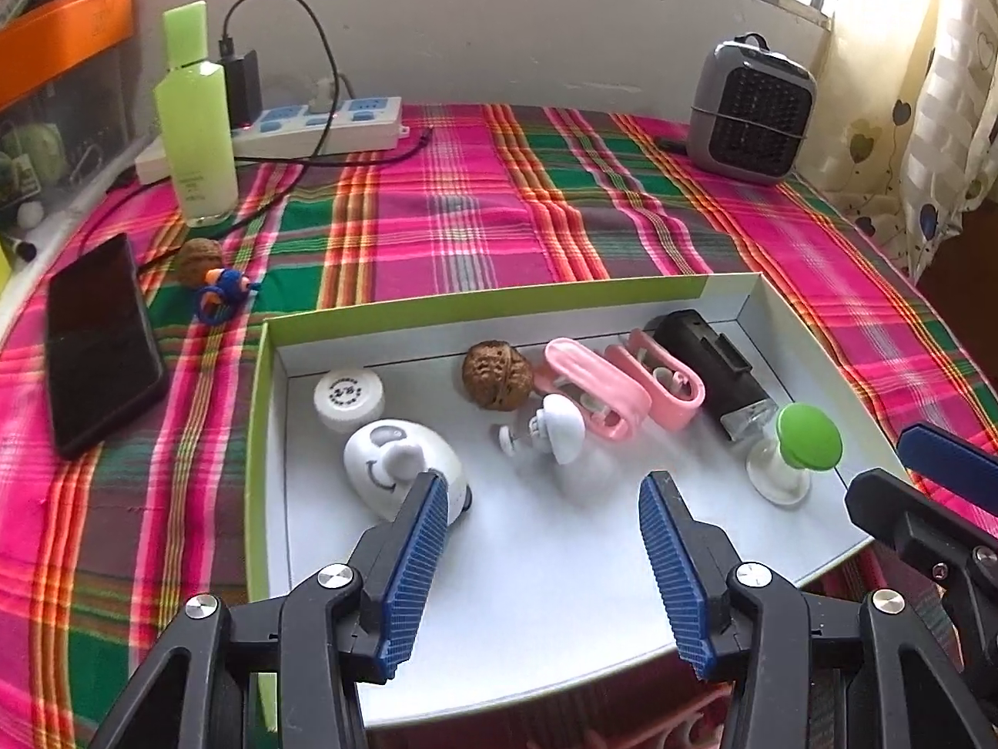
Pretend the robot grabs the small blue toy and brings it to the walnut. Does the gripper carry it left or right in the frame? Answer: right
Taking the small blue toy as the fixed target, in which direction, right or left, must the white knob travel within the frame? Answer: left
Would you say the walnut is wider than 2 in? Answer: no
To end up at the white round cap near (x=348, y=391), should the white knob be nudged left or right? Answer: left
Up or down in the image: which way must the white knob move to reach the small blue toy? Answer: up
